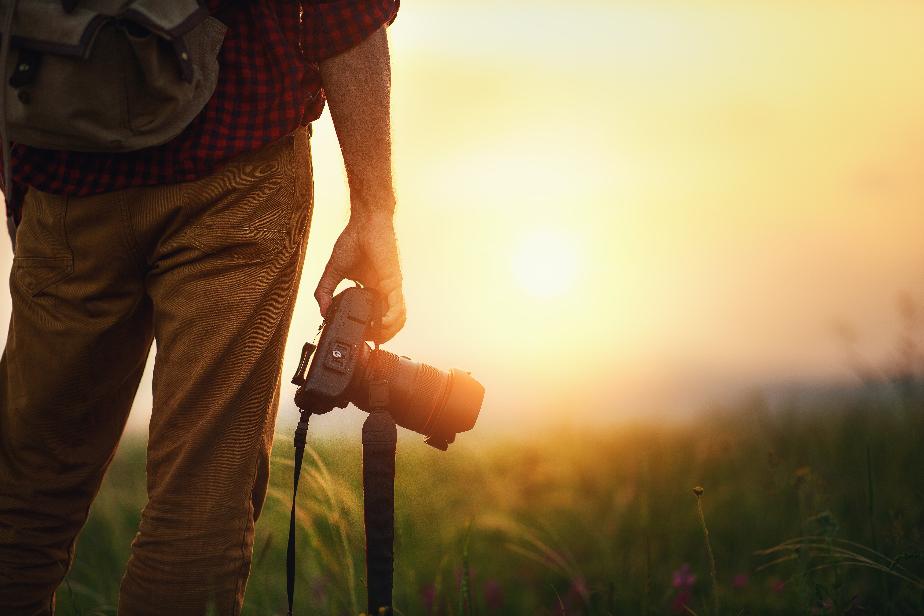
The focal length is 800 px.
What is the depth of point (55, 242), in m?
0.68
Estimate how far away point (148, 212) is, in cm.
66.1
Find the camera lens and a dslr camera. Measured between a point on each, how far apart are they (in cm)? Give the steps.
Camera lens: pixel (422, 396), depth ≈ 81.3 cm
Dslr camera: pixel (383, 376), depth ≈ 79.3 cm
Difference across the image ≈ 4.4 cm
Depth difference = 81.3 - 79.3 = 2.0 cm
Straight-line distance = √(difference across the image² + depth difference²) = √(4.4² + 2.0²) = 4.8 cm
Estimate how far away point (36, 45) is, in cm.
60.2
